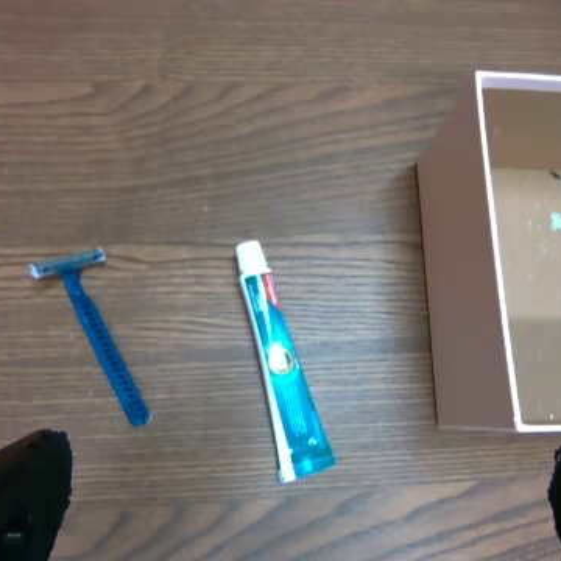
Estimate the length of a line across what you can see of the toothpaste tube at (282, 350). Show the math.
Physical size ≈ 13.8 cm
Opposite edges: (261, 246), (308, 474)
Size in the image = sqrt((308 - 261)^2 + (474 - 246)^2) = 233 px
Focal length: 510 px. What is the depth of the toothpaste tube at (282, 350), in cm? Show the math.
Depth = focal length * physical size / size in the image = 510 * 13.8 / 233 = 30.2 cm
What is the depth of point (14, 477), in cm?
7.8
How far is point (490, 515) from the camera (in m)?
0.306
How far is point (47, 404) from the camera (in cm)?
29.5
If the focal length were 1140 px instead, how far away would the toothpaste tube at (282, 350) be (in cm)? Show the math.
Depth = focal length * physical size / size in the image = 1140 * 13.8 / 233 = 67.5 cm
